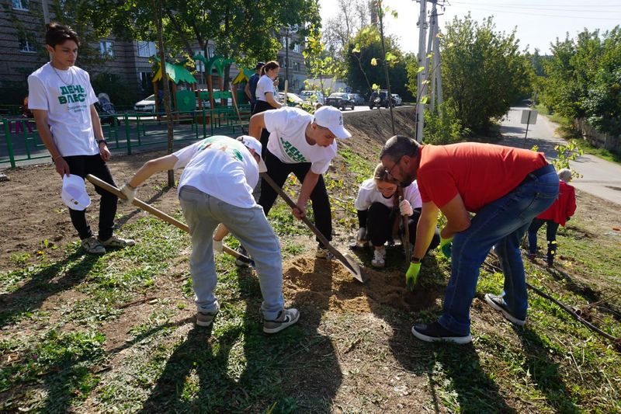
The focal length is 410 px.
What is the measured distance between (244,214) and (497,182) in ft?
4.86

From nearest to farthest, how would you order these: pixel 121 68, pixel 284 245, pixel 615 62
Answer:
pixel 284 245
pixel 615 62
pixel 121 68

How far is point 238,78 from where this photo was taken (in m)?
17.4

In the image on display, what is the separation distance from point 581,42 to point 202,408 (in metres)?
37.5

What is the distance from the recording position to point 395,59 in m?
4.14

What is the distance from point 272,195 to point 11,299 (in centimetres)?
217

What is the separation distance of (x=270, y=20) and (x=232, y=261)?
17.8 metres

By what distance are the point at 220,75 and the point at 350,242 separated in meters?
15.1

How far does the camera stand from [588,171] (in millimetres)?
15492

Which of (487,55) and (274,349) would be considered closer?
(274,349)

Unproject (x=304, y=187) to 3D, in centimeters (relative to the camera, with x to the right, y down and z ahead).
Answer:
(-5, -16, 344)

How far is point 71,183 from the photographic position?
3225mm

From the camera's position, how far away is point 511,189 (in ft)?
7.82

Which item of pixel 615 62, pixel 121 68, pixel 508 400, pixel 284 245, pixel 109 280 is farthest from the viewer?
pixel 121 68

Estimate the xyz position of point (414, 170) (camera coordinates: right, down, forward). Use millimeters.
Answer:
(639, -223, 2482)

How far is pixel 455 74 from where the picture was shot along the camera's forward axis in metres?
22.1

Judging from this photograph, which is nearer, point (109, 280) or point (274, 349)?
point (274, 349)

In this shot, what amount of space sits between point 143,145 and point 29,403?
8.22 metres

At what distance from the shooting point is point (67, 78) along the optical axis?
11.3 ft

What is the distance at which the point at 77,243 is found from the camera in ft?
13.2

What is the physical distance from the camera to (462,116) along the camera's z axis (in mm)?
23094

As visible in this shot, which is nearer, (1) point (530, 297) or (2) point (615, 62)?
(1) point (530, 297)

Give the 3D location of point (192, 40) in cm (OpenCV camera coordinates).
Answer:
(-588, -831, 2028)
